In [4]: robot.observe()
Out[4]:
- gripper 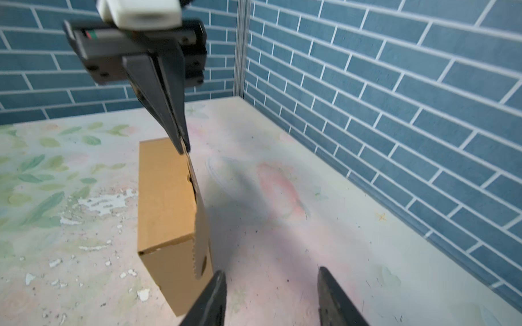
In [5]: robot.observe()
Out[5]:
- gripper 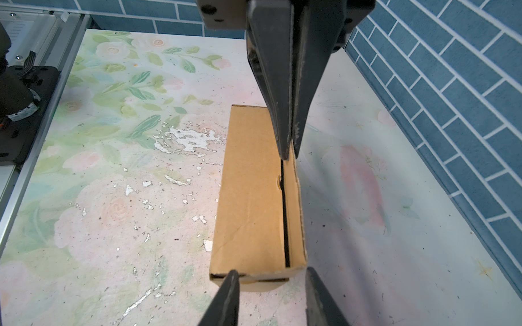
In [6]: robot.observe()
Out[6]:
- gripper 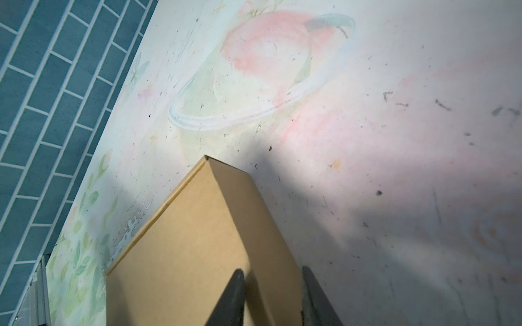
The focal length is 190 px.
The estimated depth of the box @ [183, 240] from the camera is 13 centimeters.
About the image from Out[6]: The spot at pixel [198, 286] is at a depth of 11 centimeters.
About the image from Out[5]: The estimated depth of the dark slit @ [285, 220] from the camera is 14 centimeters.
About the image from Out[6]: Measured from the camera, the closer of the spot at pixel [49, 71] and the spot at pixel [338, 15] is the spot at pixel [338, 15].
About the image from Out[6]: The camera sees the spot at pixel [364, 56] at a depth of 15 centimeters.
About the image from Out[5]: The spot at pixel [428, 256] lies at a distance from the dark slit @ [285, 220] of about 34 centimeters.
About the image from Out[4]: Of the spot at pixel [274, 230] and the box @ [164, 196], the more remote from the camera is the spot at pixel [274, 230].
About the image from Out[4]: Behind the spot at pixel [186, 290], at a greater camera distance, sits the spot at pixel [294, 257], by 12 centimeters.
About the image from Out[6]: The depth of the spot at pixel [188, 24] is 37 centimeters.
